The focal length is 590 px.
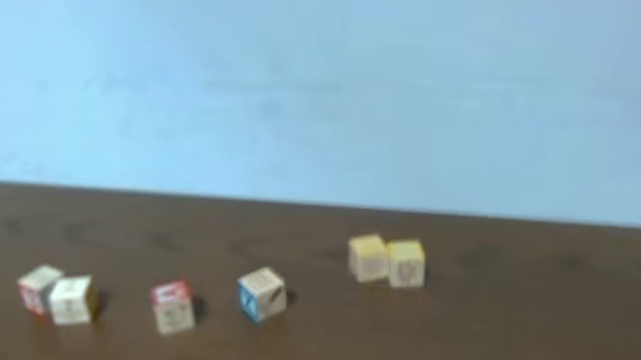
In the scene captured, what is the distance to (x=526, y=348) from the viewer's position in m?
0.445

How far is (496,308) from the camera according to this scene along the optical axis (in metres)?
0.490

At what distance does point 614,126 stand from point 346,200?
0.281m

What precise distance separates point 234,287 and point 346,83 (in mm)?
236

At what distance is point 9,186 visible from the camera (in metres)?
0.757

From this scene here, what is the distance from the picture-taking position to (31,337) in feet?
1.577

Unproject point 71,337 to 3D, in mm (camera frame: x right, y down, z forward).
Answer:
(-210, 133, 479)

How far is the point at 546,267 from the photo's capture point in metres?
0.541

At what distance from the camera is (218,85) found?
2.114ft

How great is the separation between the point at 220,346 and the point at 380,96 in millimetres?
298

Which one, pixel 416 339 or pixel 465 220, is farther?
pixel 465 220

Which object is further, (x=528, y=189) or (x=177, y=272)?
(x=528, y=189)

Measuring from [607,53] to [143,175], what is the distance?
0.523m

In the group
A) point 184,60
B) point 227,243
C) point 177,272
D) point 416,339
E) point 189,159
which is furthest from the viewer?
point 189,159

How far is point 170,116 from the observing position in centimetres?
67.4

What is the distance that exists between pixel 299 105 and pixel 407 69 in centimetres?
12.0

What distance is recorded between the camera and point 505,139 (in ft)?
1.949

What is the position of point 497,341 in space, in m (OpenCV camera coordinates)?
(0.140, 0.127, 0.455)

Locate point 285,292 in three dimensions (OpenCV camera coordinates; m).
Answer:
(-0.030, 0.096, 0.494)

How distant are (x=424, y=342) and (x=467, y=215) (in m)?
0.215

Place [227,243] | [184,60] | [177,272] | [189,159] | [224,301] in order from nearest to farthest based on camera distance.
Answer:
[224,301], [177,272], [227,243], [184,60], [189,159]

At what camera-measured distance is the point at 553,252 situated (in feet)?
1.844
